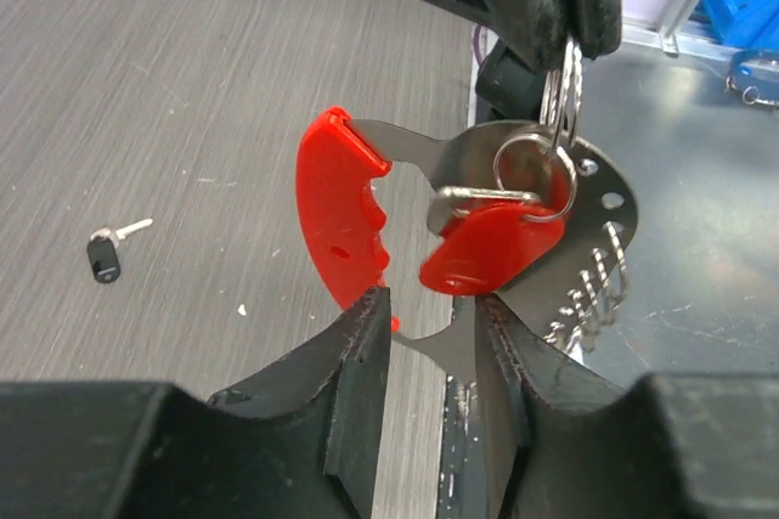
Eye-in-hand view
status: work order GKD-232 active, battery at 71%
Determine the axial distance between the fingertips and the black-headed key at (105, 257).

8.2 inches

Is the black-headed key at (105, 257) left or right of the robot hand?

left

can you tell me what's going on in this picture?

a dark gripper points at a metal tool with red grips hanging from wire rings, with a grey wood-grain surface on one side and a shiny metal-looking one on the other.

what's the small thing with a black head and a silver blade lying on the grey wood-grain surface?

it's a key.

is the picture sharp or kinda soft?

it's a bit soft and grainy, but the main things are still easy to make out.

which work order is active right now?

the active work order is GKD-232.

